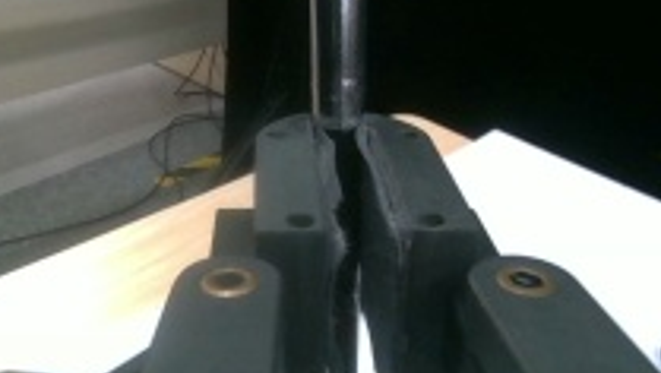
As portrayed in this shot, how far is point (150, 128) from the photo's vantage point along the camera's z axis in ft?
6.517

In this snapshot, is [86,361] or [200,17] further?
[200,17]

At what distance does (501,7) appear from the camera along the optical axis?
131.1 cm

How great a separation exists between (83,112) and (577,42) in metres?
1.316

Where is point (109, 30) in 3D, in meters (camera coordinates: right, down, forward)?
(-0.539, -0.381, 1.608)

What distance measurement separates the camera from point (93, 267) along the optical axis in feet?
1.474

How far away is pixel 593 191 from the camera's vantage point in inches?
23.38

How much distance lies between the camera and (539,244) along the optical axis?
20.17 inches

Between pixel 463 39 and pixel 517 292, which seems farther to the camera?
pixel 463 39

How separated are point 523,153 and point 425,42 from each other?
0.862m

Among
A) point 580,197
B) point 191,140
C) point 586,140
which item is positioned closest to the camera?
point 580,197

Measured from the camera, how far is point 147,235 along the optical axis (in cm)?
48.9

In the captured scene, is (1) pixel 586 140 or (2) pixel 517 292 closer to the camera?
(2) pixel 517 292

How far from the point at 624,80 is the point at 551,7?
0.180 metres

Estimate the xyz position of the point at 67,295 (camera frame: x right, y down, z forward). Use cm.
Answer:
(-16.4, 6.8, 42.3)

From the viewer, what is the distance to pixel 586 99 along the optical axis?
1253 millimetres

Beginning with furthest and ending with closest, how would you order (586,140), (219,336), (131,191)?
(131,191) > (586,140) > (219,336)

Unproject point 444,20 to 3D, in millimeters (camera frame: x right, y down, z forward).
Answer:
(231, -342, 1406)

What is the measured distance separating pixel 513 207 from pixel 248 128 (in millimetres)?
1081

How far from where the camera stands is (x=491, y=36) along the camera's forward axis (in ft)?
4.404

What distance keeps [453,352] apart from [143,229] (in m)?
0.439

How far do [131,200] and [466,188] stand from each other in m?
1.278

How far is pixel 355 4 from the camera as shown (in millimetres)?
96
